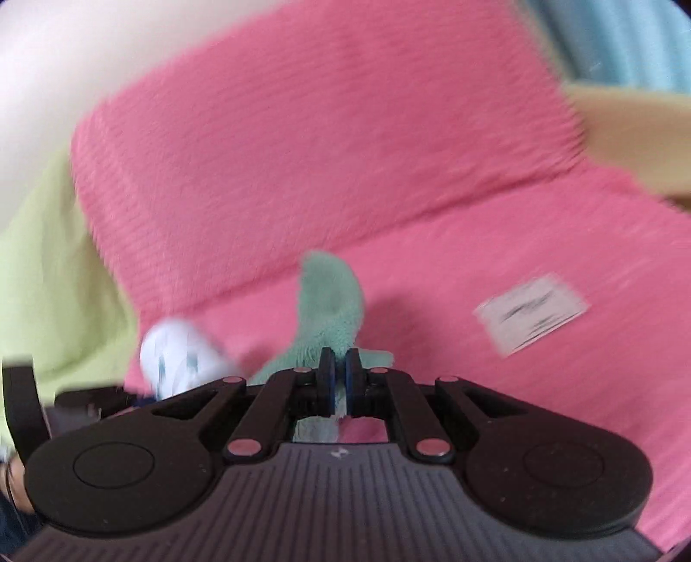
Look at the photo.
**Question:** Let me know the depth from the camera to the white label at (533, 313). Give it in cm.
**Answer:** 25.4 centimetres

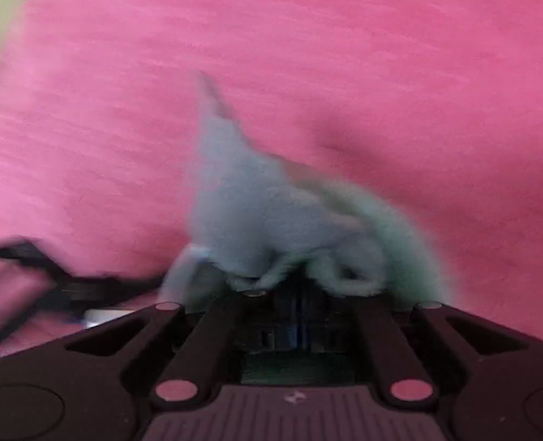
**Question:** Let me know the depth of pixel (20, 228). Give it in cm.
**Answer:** 23.1 centimetres

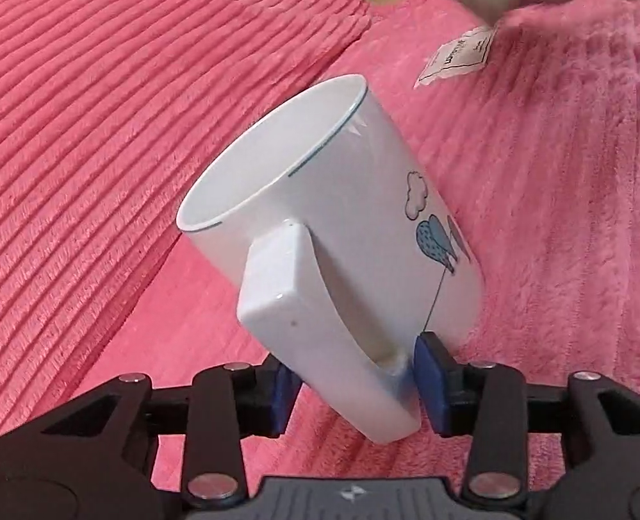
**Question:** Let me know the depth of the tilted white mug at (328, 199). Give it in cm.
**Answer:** 13.2 centimetres

